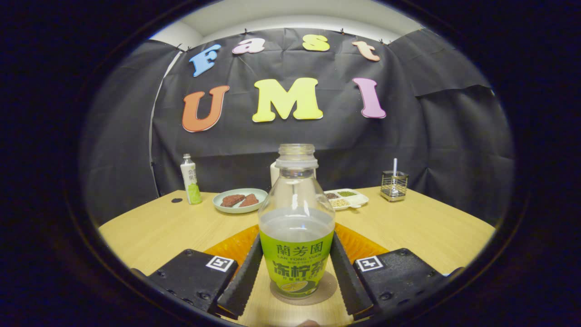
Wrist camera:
In this photo, does the point at (231, 245) lie less than 60 mm from the point the shot was taken from? Format: JSON
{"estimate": false}
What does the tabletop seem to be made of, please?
It seems to be made of light-coloured wood.
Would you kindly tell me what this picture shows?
A gripper's jaws are around a clear bottle with a green label, with food and other items behind it and colourful letters on a dark backdrop.
i need the depth for the white cup at (273, 172)
[mm] Format: JSON
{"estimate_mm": 386}
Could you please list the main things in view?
Bottles, a plate, a tray, colourful letters, gripper
What's the additional depth of the surface at (263, 105) compared with the surface at (189, 226)? [mm] Format: JSON
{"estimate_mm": 363}
